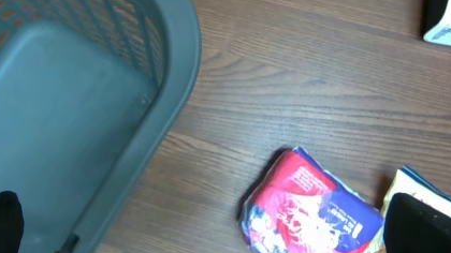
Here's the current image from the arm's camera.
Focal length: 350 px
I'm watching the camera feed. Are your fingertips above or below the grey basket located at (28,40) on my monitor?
below

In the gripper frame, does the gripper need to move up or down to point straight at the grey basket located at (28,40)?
down

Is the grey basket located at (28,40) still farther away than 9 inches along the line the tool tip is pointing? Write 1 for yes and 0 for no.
1

